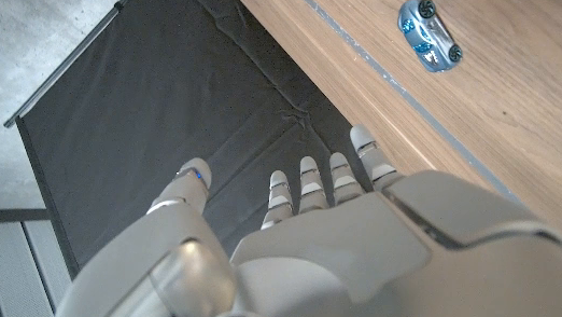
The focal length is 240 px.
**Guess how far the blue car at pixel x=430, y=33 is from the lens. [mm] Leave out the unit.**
220

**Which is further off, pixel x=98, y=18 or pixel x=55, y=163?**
pixel x=98, y=18

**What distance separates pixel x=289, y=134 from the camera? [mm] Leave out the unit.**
657

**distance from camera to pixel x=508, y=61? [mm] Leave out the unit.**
194

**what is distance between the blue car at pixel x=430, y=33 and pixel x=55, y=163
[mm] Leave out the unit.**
1074

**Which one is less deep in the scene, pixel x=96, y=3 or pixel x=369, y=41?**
pixel x=369, y=41

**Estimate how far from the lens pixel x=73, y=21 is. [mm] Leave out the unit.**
878

